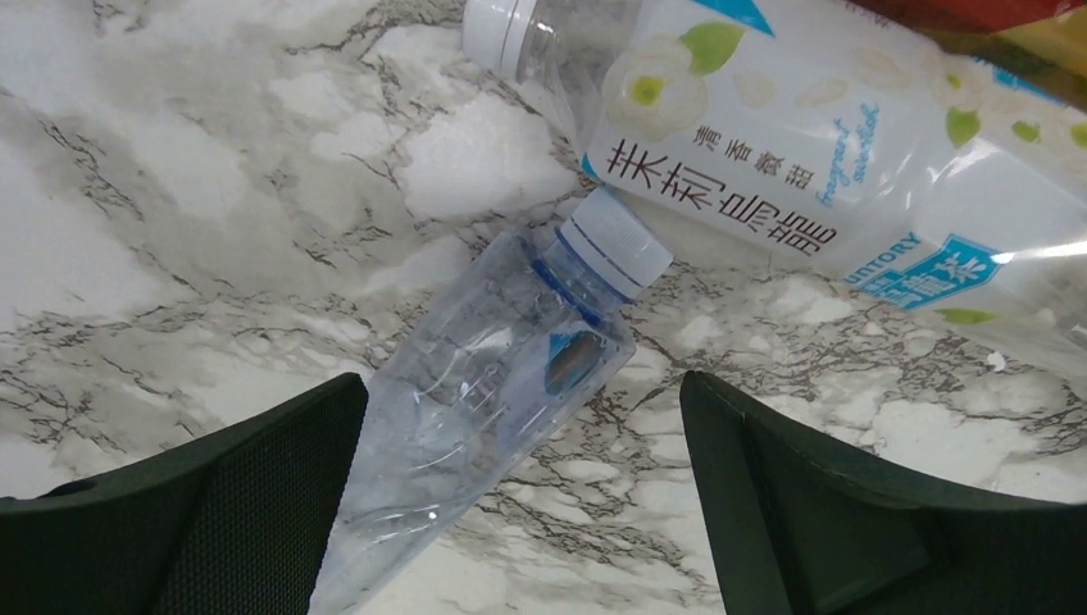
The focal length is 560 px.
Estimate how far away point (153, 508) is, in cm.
6.9
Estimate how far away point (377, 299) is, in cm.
20.6
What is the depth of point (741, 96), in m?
0.12
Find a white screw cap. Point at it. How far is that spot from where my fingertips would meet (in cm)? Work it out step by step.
Where the fingertips would meet: pixel (521, 383), depth: about 14.9 cm
White screw cap: pixel (609, 237), depth: about 15.4 cm
Forward = object depth - fingertip depth = 15.4 - 14.9 = 0.5 cm
Right of the fingertips: about 2.4 cm
Down from the fingertips: about -4.0 cm
Straight-line distance = sqrt(forward^2 + right^2 + down^2) = sqrt(0.5^2 + 2.4^2 + (-4.0)^2) = 4.7 cm
